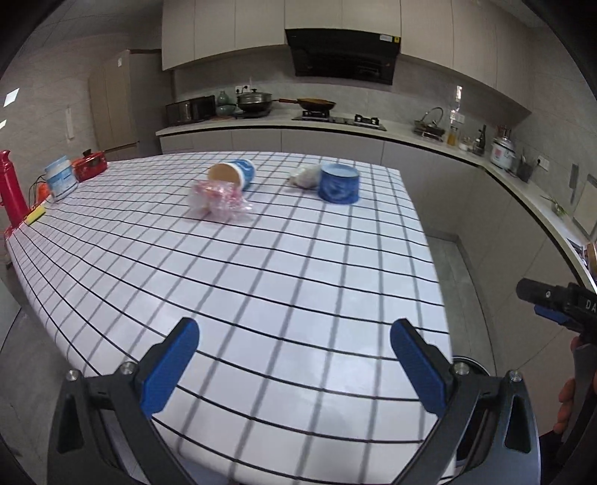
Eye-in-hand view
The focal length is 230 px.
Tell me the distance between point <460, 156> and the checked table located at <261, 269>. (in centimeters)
181.7 centimeters
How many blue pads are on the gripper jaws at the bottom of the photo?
two
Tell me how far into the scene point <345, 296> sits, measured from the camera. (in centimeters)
23.5 centimeters
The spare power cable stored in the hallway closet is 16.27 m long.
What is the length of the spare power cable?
16.27 m
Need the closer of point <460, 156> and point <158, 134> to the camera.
Point <460, 156>
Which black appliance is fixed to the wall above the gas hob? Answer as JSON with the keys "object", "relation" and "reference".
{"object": "range hood", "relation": "above", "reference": "gas hob"}
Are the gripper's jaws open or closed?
open
